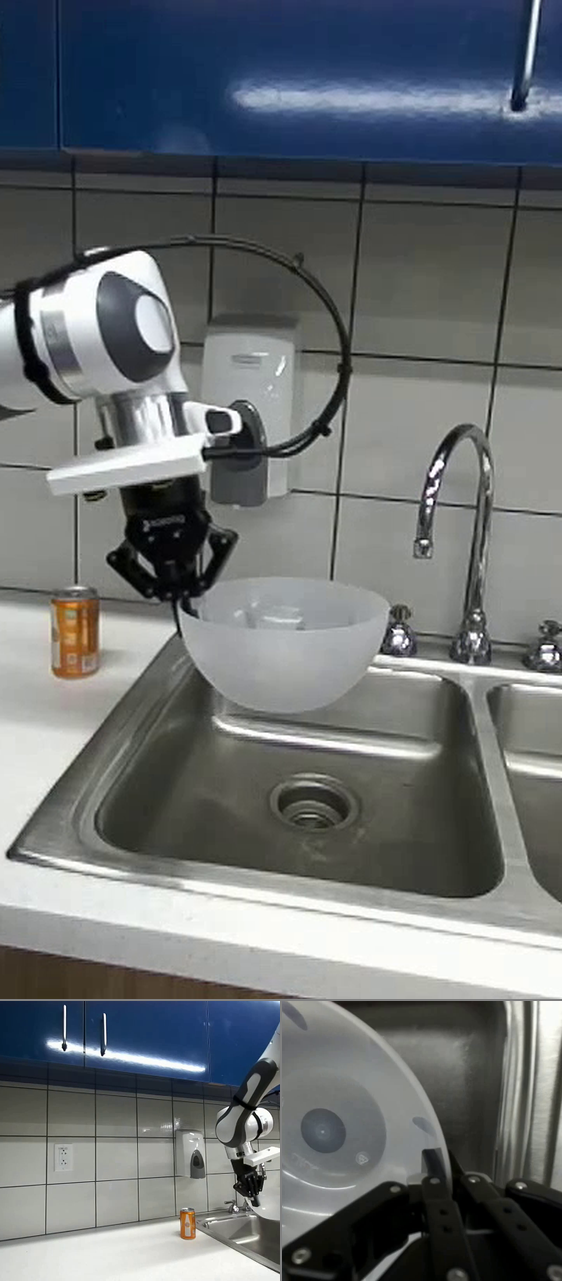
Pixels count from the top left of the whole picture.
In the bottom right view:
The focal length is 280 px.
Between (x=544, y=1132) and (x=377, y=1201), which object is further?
(x=544, y=1132)

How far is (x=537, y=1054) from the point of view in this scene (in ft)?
0.886

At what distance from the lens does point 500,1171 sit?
0.307 metres

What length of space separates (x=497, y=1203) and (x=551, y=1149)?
213 mm

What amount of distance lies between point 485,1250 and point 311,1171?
7.56 inches

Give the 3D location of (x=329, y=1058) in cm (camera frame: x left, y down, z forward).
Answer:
(6.7, -6.0, 19.9)

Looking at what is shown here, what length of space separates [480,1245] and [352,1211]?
46 millimetres

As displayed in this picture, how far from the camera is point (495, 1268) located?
0.280ft

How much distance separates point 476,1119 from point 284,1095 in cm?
23.0

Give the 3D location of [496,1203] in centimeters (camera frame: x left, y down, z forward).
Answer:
(-2.6, 2.2, 10.4)

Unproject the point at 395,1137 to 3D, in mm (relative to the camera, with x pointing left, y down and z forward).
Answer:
(22, -3, 225)

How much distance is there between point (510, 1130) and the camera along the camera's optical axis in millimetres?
292

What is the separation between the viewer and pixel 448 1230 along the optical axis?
8.9 cm

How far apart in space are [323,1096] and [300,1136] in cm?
4.3

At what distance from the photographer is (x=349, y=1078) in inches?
8.32

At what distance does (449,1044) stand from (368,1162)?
0.156 m

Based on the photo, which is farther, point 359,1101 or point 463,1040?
point 463,1040

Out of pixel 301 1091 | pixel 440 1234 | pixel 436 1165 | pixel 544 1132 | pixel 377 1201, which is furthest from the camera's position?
pixel 544 1132

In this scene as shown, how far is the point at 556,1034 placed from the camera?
26.4 centimetres

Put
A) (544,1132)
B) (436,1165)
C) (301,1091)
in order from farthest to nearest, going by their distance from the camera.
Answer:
(544,1132)
(301,1091)
(436,1165)

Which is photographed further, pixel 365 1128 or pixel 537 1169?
pixel 537 1169

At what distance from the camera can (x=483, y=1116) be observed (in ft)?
1.164

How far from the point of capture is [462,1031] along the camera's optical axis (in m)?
0.290
